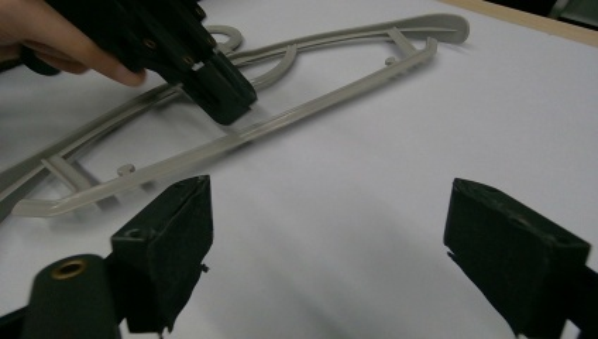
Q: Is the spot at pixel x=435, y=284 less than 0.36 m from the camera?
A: Yep.
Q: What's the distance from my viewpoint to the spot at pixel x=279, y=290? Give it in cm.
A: 16.2 cm.
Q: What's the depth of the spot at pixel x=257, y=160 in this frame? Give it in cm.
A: 21.9 cm.
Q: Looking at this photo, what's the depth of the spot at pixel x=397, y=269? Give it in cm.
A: 16.9 cm.
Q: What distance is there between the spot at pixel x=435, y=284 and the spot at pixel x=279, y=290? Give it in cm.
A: 8.3 cm.
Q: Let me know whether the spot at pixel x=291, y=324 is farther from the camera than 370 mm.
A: Nope.
